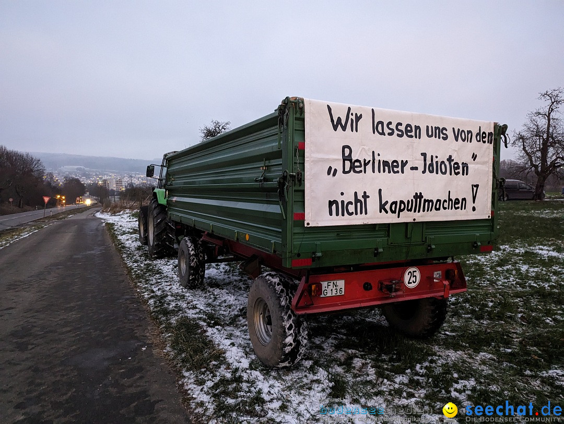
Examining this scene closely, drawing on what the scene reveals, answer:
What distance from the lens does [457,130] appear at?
3441 millimetres

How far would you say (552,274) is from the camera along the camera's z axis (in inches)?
246

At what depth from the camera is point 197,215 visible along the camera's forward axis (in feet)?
18.5

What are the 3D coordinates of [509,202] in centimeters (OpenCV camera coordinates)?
(1586, -69, 2316)

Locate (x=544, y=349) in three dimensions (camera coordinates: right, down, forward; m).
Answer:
(2.85, 1.49, 3.60)

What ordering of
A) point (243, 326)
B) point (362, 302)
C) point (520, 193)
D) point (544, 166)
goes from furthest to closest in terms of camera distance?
point (520, 193)
point (544, 166)
point (243, 326)
point (362, 302)

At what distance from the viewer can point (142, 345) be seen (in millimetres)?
3953

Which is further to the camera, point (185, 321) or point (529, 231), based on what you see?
point (529, 231)

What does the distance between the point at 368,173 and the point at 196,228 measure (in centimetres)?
381

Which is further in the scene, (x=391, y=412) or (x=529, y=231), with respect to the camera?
(x=529, y=231)

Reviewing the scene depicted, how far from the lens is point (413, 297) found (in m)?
3.41

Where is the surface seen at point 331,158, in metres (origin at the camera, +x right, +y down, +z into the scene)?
(0.45, -0.48, 2.98)

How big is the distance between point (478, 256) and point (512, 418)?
617 cm

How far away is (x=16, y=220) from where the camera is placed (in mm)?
31469

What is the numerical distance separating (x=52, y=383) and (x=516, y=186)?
32882 millimetres

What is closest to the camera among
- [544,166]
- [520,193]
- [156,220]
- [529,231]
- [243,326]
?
[243,326]

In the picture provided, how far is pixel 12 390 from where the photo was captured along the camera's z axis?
305 centimetres

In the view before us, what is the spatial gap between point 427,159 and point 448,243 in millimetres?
933

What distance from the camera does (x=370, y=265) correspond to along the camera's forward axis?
11.5ft

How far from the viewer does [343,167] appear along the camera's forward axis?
3037 millimetres

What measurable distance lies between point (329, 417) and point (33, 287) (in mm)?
6559

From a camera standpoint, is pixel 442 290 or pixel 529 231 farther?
pixel 529 231

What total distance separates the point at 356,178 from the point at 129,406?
2802 mm
